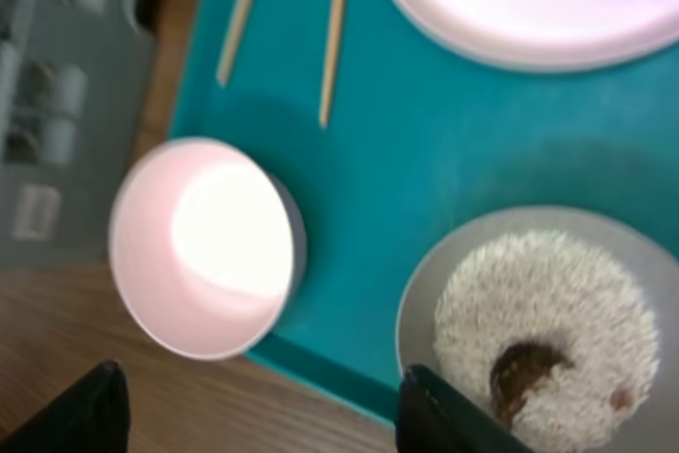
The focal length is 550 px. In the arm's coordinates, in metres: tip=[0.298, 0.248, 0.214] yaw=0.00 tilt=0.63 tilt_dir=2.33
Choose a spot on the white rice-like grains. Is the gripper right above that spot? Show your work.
White rice-like grains: pixel (544, 338)
Spot straight below the gripper: (442, 267)
Offset right in the picture ≈ 0.046 m
Offset up in the picture ≈ -0.029 m
Picture right, in the arm's axes = (cos(yaw), sin(yaw)) = (cos(0.00), sin(0.00)) = (1.000, 0.000)
Picture up, in the arm's axes = (-sin(yaw), cos(yaw)) = (0.000, 1.000)
Move = offset right × picture right + offset up × picture up = 0.046 × (1.000, 0.000) + (-0.029) × (0.000, 1.000) = (0.046, -0.029) m
Target = tip + move = (0.298, 0.248) + (0.046, -0.029) = (0.344, 0.219) m
Length of the move = √(0.046² + (-0.029)²) = 0.054 m
Lined up (within 0.02 m)? 0.054 ≥ 0.02, so no
